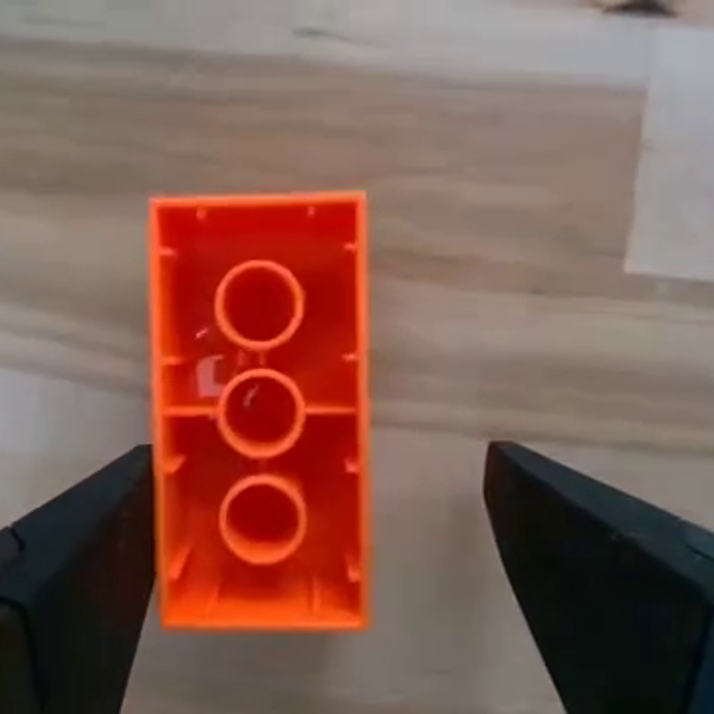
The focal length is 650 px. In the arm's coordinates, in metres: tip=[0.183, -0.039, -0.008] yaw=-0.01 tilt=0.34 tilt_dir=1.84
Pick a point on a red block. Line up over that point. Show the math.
Red block: at (260, 457)
Going straight down, the gripper lands at: (335, 468)
Gap right in the image ≈ -0.011 m
Gap up in the image ≈ 0.004 m
Image right, in the arm's axes = (cos(yaw), sin(yaw)) = (cos(-0.01), sin(-0.01)) = (1.000, -0.010)
Image up, in the arm's axes = (-sin(yaw), cos(yaw)) = (0.010, 1.000)
Move = gap right × image right + gap up × image up = -0.011 × (1.000, -0.010) + 0.004 × (0.010, 1.000) = (-0.011, 0.004) m
Target = tip + move = (0.183, -0.039) + (-0.011, 0.004) = (0.172, -0.035) m
Length of the move = √((-0.011)² + 0.004²) = 0.012 m
Lined up before moving (within 0.02 m)? 0.012 < 0.02, so yes
